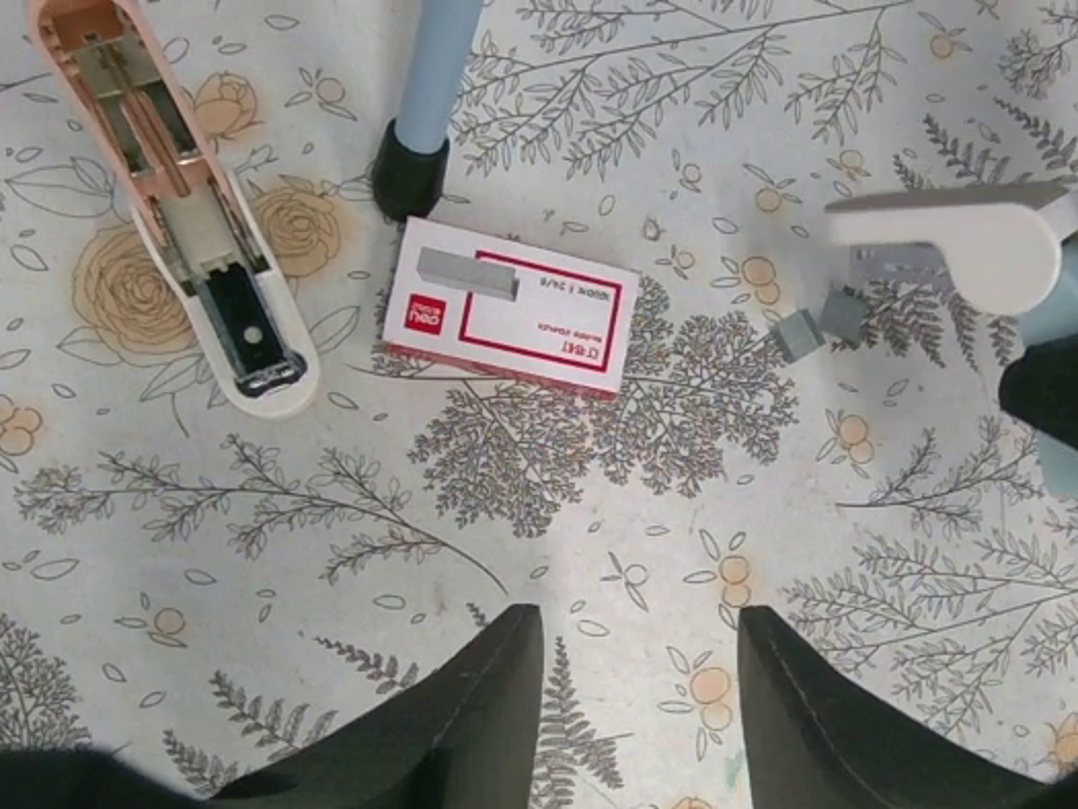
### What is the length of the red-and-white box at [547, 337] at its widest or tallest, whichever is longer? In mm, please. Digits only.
66

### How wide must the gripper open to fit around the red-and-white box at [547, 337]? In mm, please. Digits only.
38

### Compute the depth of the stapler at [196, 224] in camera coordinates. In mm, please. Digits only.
226

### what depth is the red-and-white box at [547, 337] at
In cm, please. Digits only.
25.3

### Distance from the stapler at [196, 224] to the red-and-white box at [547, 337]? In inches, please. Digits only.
3.7

